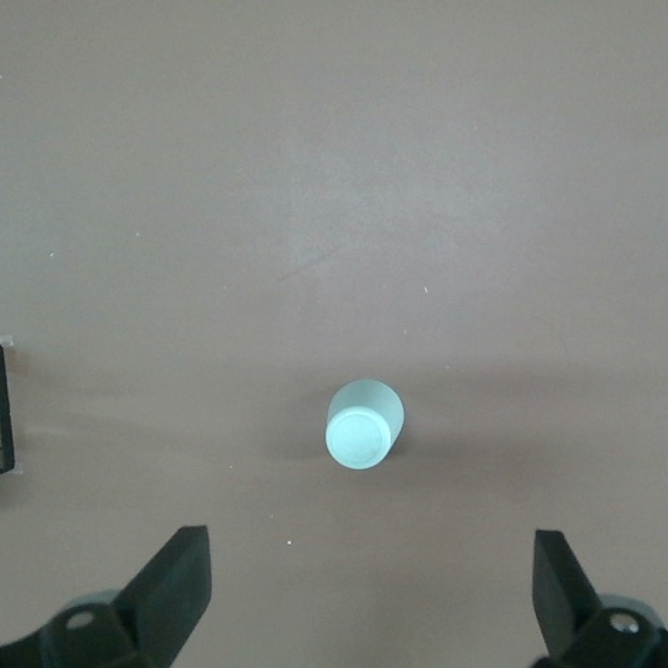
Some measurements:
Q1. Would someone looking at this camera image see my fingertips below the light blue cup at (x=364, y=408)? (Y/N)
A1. Y.

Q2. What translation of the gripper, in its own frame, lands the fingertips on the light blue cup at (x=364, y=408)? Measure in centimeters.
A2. Left 2.9 cm, then down 3.1 cm, then forward 30.4 cm.

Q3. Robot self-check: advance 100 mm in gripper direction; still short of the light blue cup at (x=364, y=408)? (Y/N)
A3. Y.

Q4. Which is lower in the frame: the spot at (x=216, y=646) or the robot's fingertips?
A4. The spot at (x=216, y=646).

